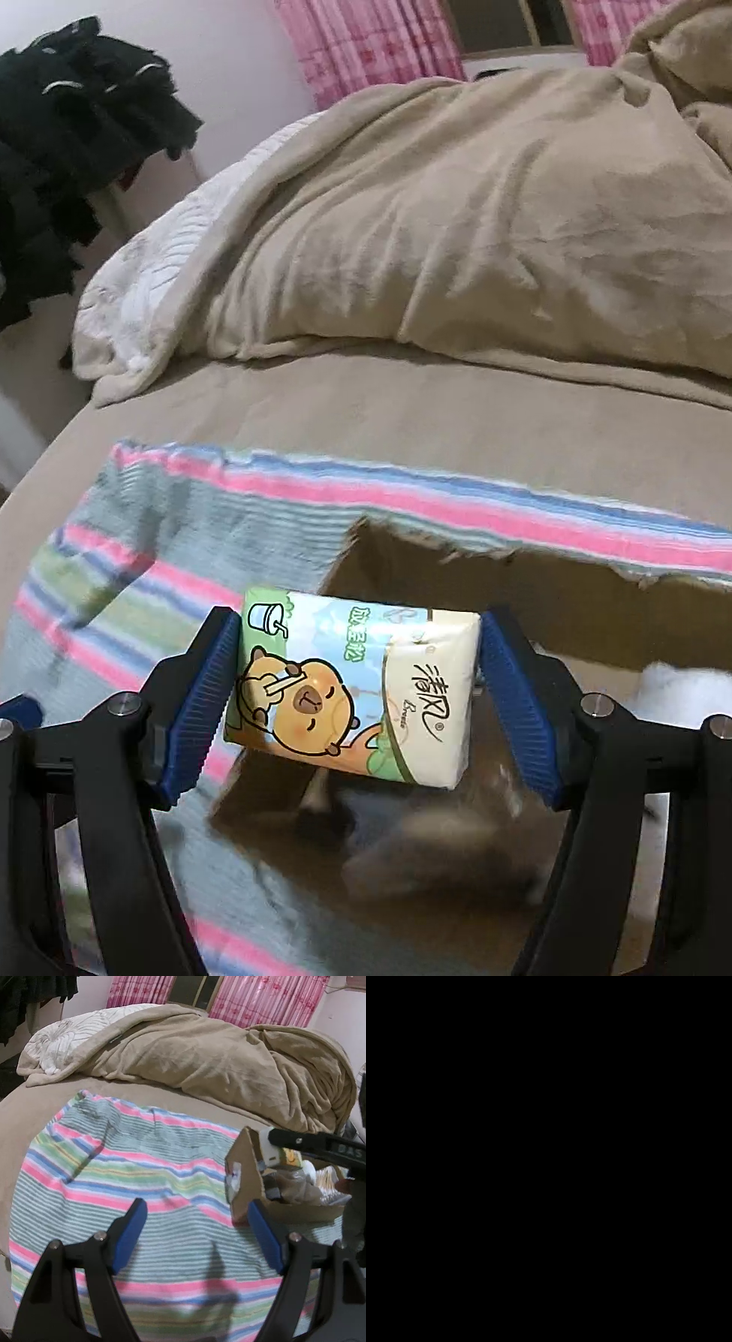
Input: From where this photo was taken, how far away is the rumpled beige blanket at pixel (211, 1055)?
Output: Approximately 15.1 inches.
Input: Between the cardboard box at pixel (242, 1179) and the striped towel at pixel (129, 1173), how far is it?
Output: The distance is about 5.7 inches.
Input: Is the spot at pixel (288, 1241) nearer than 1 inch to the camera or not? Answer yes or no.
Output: No.
